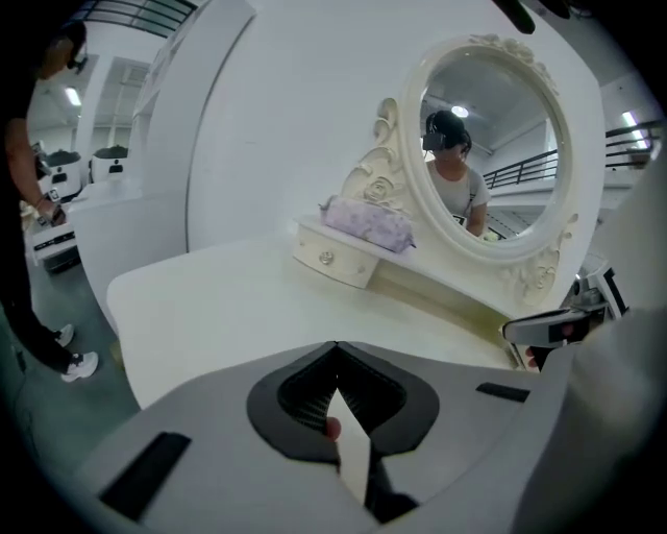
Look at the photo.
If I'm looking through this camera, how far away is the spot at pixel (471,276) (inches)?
About 12.4in.
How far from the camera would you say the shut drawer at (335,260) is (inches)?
About 11.3in.
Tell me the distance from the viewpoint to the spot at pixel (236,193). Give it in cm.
About 49.6cm.
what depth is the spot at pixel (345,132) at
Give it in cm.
About 30.9cm.
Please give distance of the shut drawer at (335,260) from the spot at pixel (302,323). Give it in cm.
About 13.7cm.
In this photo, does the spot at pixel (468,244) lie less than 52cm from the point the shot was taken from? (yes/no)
Yes.
